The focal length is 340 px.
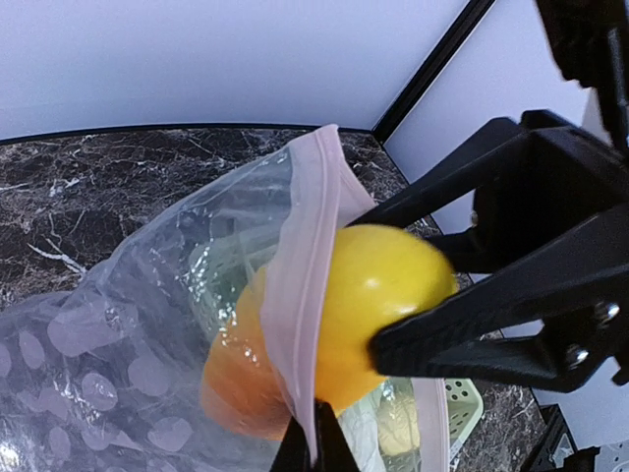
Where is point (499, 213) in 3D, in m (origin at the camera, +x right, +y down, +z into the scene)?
(0.075, -0.009, 0.115)

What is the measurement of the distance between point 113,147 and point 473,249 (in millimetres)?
443

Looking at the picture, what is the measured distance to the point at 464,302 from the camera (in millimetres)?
72

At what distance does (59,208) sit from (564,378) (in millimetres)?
443

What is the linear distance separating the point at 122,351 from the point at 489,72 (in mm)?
724

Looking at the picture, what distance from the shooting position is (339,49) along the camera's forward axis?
513 millimetres

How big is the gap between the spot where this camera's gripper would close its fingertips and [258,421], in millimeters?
26

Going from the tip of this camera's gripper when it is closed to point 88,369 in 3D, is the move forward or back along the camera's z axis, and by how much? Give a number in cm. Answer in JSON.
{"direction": "forward", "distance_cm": 14.9}

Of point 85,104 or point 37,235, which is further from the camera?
point 85,104

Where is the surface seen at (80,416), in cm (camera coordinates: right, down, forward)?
(-20.0, 15.8, 22.2)

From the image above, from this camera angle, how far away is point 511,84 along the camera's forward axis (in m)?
0.51

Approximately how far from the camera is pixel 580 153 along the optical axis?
0.263 ft

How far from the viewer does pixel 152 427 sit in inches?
9.04

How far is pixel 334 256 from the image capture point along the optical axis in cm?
8.9

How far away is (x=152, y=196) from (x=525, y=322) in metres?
0.40

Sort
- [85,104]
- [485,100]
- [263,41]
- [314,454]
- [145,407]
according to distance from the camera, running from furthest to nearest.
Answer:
[485,100], [263,41], [85,104], [145,407], [314,454]

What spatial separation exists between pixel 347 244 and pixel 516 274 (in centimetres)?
4.5

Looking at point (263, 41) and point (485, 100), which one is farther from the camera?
point (485, 100)

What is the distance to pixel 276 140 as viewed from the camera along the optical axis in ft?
1.80

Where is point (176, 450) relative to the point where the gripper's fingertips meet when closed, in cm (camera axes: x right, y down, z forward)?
(-10.9, 12.0, 13.1)

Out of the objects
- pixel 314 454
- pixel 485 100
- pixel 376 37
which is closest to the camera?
pixel 314 454

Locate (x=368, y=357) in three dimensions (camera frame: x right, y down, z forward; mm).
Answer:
(16, 32, 84)

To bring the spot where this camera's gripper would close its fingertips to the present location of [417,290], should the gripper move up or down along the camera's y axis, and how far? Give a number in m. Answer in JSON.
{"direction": "up", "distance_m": 0.041}

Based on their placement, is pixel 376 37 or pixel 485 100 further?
pixel 485 100

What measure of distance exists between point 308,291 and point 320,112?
1.996 ft

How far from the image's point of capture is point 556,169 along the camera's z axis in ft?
0.30

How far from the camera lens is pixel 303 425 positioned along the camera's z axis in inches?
2.89
